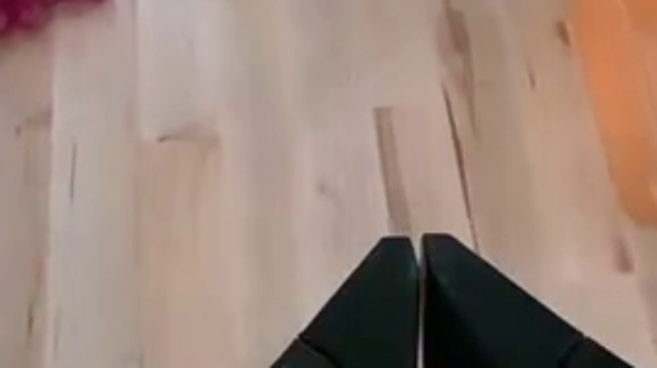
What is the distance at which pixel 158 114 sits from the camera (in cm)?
44.8

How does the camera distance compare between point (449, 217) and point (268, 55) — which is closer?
point (449, 217)

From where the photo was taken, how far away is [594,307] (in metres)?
0.43

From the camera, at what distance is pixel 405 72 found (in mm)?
472

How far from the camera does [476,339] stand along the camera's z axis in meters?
0.08

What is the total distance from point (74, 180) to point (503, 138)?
23.9cm

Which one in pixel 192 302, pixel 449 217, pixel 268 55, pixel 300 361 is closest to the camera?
pixel 300 361

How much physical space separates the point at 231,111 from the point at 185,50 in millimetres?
48

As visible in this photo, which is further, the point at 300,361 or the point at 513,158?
the point at 513,158

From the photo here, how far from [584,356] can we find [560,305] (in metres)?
0.37

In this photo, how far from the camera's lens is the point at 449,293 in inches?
3.45

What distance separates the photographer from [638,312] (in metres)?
0.43

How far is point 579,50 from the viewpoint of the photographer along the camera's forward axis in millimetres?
488

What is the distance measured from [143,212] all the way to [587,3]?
0.28 m

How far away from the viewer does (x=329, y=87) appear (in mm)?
463

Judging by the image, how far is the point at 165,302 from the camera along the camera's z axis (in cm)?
40.9

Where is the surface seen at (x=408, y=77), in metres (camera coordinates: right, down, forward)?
(0.047, -0.063, 0.471)

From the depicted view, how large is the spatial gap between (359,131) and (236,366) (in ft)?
0.48

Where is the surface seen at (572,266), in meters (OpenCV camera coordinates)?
(0.133, 0.045, 0.435)

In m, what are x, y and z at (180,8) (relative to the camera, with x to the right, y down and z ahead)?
(-0.088, -0.105, 0.475)

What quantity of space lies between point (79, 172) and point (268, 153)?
0.10 metres

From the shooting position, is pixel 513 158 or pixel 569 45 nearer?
pixel 513 158

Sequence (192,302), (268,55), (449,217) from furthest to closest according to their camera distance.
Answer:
(268,55)
(449,217)
(192,302)
